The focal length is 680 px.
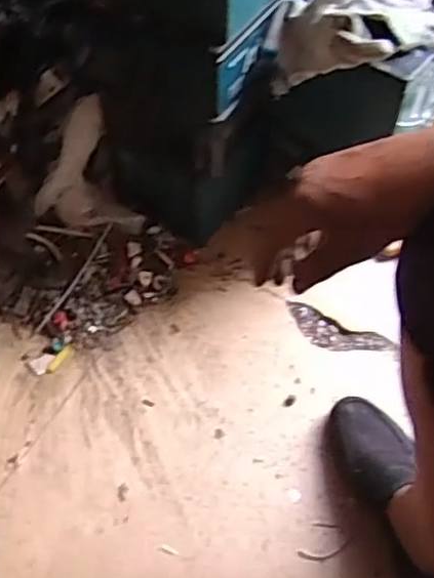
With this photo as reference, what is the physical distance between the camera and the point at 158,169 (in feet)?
3.385

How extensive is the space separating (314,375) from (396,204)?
52.7 cm

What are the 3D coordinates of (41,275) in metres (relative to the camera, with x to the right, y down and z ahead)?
(-0.269, -0.021, 1.028)

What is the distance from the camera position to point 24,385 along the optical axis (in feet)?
3.153

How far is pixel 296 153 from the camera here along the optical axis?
1025 mm

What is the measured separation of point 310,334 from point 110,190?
15.65 inches

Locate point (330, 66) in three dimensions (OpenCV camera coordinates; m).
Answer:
(0.137, -0.270, 0.821)

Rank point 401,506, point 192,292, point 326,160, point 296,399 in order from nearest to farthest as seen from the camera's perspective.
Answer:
point 326,160 → point 401,506 → point 296,399 → point 192,292

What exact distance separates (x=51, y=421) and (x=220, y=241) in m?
0.378

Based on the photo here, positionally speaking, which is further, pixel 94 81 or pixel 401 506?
pixel 94 81

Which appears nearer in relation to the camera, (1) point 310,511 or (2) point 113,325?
(1) point 310,511

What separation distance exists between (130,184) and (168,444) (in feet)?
1.360

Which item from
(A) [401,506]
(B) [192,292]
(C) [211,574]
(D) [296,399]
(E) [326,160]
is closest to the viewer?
(E) [326,160]

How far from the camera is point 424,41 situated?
0.836 m

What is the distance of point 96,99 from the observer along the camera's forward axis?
3.187ft

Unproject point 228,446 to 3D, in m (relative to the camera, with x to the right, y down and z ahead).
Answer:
(0.014, 0.211, 0.925)

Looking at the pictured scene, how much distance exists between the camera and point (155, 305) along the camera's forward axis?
40.82 inches

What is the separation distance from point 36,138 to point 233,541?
0.653 meters

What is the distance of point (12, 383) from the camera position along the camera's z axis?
961 millimetres

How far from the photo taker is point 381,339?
100.1cm

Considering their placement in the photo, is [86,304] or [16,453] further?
[86,304]

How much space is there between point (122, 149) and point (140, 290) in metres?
0.216

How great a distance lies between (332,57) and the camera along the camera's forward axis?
810 millimetres
